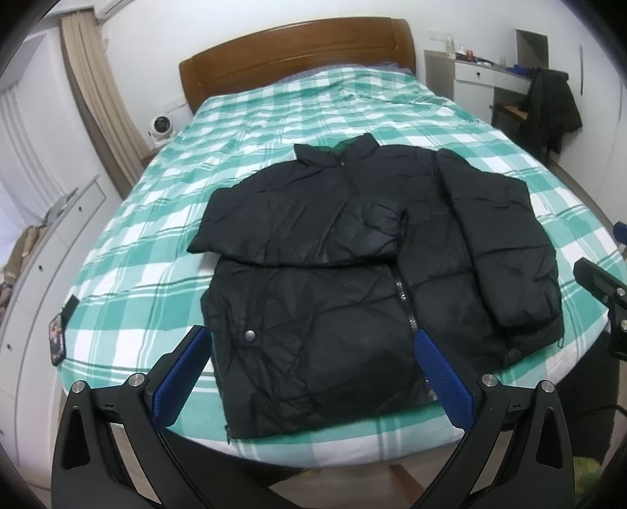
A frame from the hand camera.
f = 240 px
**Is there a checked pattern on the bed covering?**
Yes, there is.

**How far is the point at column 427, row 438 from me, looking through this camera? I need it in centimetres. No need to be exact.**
About 20 cm.

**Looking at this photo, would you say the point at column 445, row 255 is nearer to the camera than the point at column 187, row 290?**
yes

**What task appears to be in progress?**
A garment laid out on the bed appears to be in the process of being folded.

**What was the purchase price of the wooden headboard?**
The photo cannot show that.

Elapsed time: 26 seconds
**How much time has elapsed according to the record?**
26 seconds

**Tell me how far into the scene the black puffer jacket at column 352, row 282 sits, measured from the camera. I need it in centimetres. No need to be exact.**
The black puffer jacket at column 352, row 282 sits about 29 cm away.

